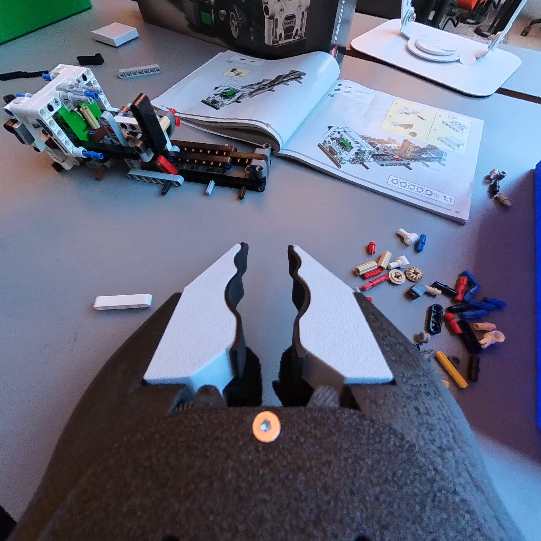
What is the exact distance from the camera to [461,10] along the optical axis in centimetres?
219.3

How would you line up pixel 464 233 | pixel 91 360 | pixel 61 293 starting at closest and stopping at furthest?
pixel 91 360, pixel 61 293, pixel 464 233

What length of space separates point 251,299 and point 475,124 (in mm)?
344

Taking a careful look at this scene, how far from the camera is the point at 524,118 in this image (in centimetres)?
28.6

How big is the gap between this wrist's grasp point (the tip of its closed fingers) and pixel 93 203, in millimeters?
182

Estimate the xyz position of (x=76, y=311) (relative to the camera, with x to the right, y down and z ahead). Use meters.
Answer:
(-0.142, 0.030, 0.166)

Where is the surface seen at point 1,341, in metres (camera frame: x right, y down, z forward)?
(-0.184, 0.048, 0.155)

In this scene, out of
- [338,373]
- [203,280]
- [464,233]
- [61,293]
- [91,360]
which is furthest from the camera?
[464,233]

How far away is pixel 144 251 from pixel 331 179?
0.190 m

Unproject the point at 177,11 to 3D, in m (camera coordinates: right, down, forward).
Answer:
(-0.147, -0.408, 0.358)

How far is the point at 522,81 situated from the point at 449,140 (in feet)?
0.701

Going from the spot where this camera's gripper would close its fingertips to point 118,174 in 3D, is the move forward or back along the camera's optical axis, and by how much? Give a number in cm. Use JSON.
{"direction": "forward", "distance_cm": 7.8}

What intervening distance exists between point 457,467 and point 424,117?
1.173 ft

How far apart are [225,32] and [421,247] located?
0.422m

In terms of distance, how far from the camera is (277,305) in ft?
0.559

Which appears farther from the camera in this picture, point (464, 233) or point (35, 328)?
point (464, 233)

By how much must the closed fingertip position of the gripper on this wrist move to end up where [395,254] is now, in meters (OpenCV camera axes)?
(0.107, 0.002, 0.040)

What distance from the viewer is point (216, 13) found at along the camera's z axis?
33.1 cm

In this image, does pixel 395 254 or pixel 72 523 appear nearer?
pixel 72 523

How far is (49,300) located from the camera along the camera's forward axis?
169mm

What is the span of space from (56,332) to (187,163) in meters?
0.175

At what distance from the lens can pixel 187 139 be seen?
0.257 meters

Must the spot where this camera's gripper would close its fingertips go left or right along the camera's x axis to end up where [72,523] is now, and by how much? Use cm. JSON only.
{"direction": "left", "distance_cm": 3.2}

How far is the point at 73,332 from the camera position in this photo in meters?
0.159

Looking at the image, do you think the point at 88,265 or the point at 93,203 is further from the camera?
the point at 93,203

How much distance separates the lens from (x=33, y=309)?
0.166 m

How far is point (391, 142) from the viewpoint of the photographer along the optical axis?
10.08 inches
